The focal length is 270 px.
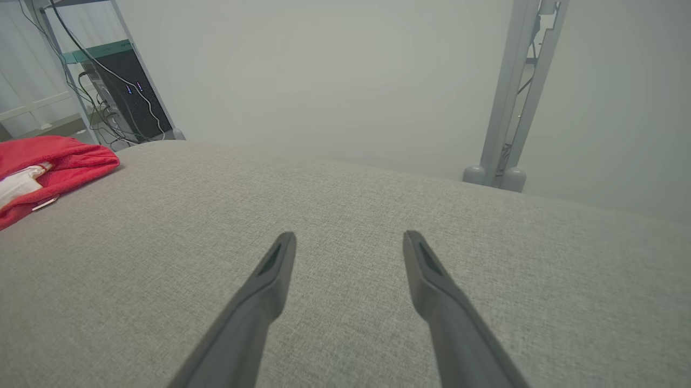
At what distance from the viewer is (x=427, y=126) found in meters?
0.53

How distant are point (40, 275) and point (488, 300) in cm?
34.6

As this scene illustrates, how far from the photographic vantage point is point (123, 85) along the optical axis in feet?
4.79

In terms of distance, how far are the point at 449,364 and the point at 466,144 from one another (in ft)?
1.74

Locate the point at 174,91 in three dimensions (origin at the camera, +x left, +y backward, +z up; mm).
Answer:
(523, -820, 389)

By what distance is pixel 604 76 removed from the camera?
0.37 m

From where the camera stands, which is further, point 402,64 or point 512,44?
point 402,64

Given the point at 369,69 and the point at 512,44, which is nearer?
the point at 512,44

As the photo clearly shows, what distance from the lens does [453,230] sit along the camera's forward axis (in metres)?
0.21

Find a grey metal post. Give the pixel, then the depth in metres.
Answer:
(513, 86), 0.431 metres

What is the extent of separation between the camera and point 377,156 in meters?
0.63

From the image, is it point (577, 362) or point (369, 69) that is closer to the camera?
point (577, 362)

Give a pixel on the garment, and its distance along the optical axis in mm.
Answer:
(48, 166), 344 mm

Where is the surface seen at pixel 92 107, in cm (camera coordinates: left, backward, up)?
(155.0, -160.3, 67.7)

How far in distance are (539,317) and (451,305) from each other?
0.11 meters

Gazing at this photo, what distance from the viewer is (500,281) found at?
0.551 feet

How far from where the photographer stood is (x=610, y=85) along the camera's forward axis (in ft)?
1.22

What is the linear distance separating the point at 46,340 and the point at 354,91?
1.853 feet

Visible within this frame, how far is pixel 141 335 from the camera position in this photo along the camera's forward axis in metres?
0.16
